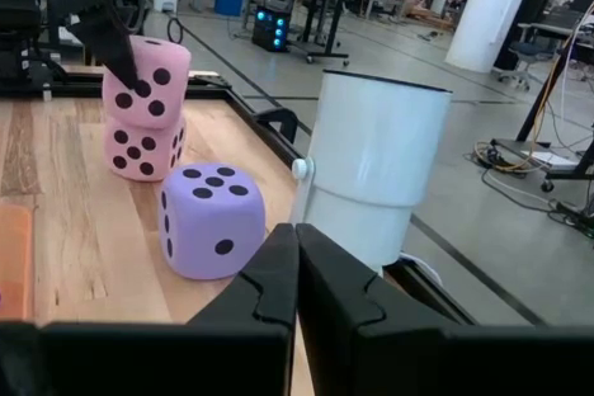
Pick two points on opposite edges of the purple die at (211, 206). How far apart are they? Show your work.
True size ≈ 10.4 cm
Edge pixels: (211, 164), (211, 278)
Size in the image = 278 - 164 = 114 px
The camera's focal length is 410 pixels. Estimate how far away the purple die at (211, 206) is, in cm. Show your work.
Depth = focal length · true size / size in the image = 410 · 10.4 / 114 = 37.4 cm
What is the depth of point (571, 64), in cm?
277.7
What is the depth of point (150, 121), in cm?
45.1
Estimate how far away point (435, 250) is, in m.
1.94
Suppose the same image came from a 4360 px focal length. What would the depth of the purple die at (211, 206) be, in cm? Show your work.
Depth = focal length · true size / size in the image = 4360 · 10.4 / 114 = 397.8 cm
